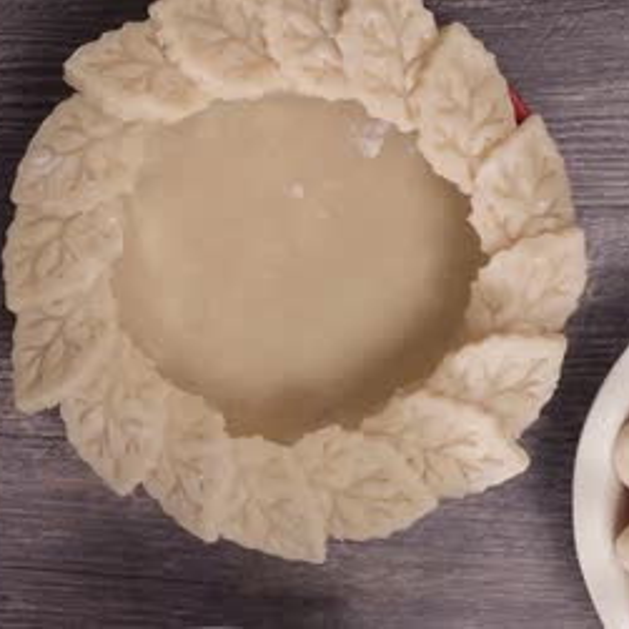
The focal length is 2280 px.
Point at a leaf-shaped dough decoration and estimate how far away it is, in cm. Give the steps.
Position in the image: (459, 106)
Edges: (459, 26), (464, 189)
Size in the image = sqrt((464 - 459)^2 + (189 - 26)^2) = 163 px
Real size: about 4.0 cm
Depth = focal length * real size / size in the image = 2280 * 4.0 / 163 = 56.0 cm
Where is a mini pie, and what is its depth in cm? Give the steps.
Position in the image: (291, 264)
Edges: (66, 63), (522, 469)
Size in the image = sqrt((522 - 66)^2 + (469 - 63)^2) = 611 px
Real size: about 15.1 cm
Depth = focal length * real size / size in the image = 2280 * 15.1 / 611 = 56.3 cm
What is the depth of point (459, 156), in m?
0.56
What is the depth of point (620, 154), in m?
0.60
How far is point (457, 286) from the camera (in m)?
0.58
